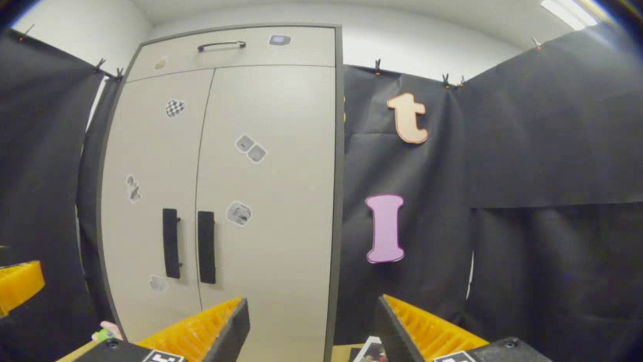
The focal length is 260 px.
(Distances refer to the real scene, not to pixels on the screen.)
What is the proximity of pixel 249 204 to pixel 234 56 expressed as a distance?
383 mm

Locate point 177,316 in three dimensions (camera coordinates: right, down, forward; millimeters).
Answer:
(-316, 329, 402)

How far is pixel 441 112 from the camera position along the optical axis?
3.646 feet

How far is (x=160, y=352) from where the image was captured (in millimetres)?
59

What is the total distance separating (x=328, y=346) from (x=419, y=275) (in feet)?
2.381

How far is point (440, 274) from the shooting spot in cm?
99.6

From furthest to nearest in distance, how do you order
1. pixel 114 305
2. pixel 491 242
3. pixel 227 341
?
pixel 491 242 > pixel 114 305 > pixel 227 341

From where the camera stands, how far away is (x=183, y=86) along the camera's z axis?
1.496 feet

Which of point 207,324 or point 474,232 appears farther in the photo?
point 474,232

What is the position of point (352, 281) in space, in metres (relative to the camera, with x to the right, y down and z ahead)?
(0.136, 0.481, 0.979)

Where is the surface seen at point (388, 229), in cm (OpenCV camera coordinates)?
(28.6, 22.6, 100.9)

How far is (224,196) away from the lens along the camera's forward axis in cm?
43.4

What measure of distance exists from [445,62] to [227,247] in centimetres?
153.8

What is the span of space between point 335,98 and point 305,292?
1.415 feet

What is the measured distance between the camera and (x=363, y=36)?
1.214 m

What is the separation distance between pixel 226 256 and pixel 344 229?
652 millimetres

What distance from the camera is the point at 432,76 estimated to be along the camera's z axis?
117.9 centimetres

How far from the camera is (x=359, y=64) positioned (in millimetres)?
1164

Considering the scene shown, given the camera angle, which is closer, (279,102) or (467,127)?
(279,102)

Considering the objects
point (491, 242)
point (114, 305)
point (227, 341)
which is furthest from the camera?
point (491, 242)

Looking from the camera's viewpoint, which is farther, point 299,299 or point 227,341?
point 299,299

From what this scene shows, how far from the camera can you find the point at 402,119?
1.098 meters

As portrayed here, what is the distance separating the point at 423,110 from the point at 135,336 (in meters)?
1.475
